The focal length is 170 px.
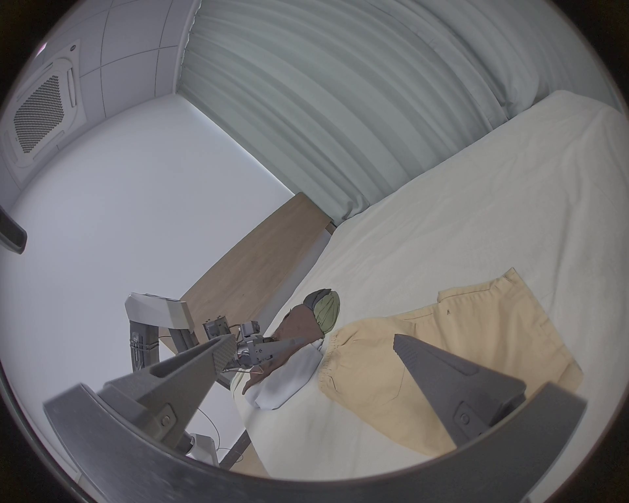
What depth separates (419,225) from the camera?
0.556 m

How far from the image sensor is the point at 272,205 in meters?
1.382

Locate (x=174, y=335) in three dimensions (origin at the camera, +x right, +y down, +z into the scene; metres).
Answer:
(-0.298, 0.177, 0.277)

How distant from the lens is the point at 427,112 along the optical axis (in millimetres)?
660

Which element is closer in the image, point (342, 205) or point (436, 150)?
point (436, 150)

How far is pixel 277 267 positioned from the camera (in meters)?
1.146

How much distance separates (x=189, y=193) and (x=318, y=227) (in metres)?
1.062

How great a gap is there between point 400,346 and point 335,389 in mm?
297

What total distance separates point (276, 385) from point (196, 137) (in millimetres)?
1901

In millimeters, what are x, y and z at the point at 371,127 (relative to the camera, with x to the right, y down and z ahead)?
(362, -780, 885)

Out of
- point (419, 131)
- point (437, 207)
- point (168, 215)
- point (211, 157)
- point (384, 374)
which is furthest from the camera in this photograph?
point (211, 157)

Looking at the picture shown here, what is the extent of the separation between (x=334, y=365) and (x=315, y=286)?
55.2cm

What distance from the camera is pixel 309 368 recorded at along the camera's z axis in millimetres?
428

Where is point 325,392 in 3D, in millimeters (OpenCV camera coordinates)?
(27, 310, 312)

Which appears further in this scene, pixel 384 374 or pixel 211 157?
pixel 211 157

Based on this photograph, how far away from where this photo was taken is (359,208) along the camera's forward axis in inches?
52.55

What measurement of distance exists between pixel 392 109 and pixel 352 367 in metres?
1.209

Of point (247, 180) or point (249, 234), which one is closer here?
point (249, 234)

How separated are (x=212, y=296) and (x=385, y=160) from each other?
4.483ft

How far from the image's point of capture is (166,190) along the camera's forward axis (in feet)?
3.142

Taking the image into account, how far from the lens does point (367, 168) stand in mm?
1101

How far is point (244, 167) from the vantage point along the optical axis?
1.358 m

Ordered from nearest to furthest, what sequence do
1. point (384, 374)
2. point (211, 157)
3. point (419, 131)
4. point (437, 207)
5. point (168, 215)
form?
point (384, 374)
point (437, 207)
point (419, 131)
point (168, 215)
point (211, 157)
